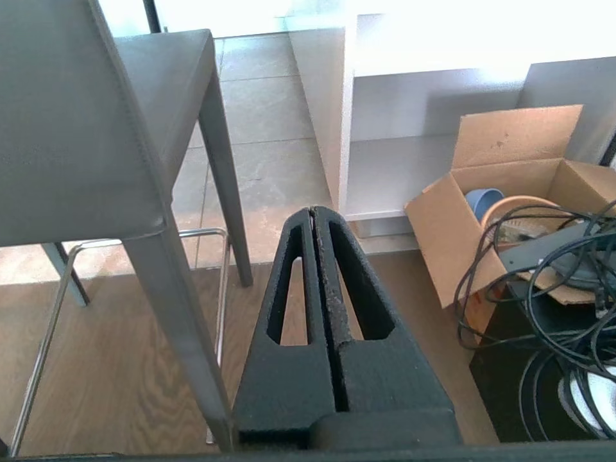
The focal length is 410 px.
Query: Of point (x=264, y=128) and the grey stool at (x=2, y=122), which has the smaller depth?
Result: The grey stool at (x=2, y=122), by the look of it.
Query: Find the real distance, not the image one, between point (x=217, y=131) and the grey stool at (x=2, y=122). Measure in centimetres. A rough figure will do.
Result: Around 48 centimetres, point to point.
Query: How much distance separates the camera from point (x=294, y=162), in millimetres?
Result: It's 1340 millimetres away.
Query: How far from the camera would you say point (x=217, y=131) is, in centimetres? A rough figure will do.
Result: I'd estimate 71 centimetres.
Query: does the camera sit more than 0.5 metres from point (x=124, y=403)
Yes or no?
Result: Yes
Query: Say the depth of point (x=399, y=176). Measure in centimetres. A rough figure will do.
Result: Around 106 centimetres.
